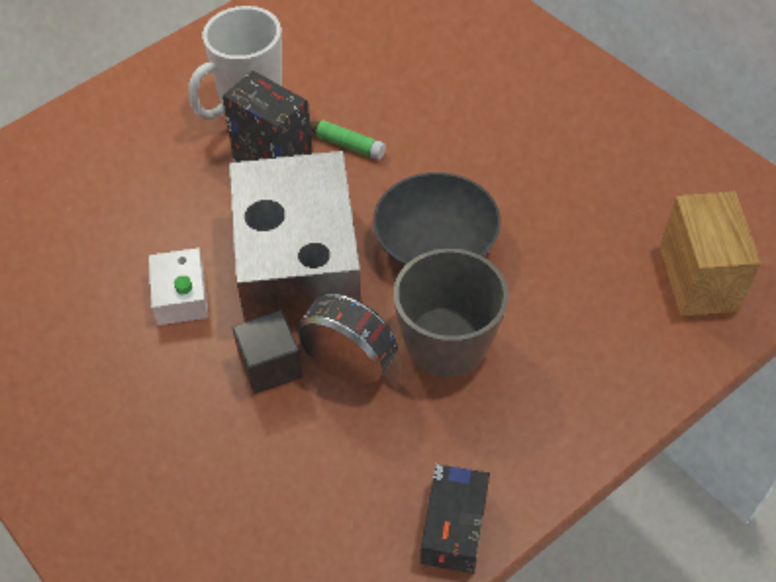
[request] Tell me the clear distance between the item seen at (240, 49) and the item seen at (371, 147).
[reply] roughly 2.7 cm
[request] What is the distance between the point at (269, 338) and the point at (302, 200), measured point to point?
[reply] roughly 13.7 cm
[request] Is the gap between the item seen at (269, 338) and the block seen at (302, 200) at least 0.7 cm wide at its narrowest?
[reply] yes
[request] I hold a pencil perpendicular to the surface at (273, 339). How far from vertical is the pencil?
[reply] roughly 0 degrees
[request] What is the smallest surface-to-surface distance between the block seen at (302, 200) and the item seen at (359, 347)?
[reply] roughly 1.3 cm
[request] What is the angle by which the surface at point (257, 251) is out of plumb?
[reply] roughly 90 degrees
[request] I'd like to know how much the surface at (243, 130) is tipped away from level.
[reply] roughly 90 degrees
